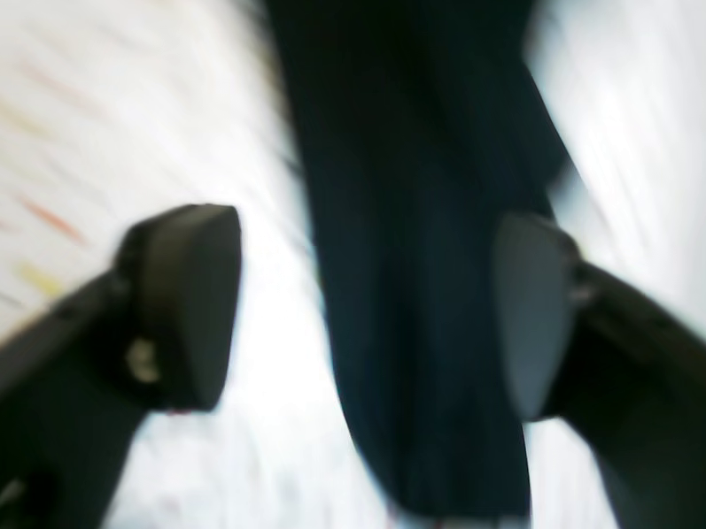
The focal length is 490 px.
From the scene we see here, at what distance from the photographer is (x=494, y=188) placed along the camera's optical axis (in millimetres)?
231

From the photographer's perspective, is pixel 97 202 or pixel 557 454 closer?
pixel 97 202

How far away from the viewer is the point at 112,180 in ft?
0.755

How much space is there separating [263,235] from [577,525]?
0.290 metres

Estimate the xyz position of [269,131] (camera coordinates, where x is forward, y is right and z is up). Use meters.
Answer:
(0.243, -0.041, 0.065)

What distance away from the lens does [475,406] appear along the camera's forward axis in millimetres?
277

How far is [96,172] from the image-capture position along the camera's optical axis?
8.99 inches

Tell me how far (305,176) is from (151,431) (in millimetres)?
155

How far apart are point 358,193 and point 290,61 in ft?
0.234

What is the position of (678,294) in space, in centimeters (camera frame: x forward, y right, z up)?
(31.4, 21.4, -2.0)

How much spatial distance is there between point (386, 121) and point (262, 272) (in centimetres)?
10.1

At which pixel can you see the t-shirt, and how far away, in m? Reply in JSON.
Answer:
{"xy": [415, 272], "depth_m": 0.229}

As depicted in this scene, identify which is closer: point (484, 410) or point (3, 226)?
point (3, 226)

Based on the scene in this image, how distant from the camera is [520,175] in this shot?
254 millimetres

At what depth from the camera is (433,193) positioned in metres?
0.224

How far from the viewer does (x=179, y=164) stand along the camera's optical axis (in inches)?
9.28

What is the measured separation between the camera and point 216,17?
22.9 centimetres
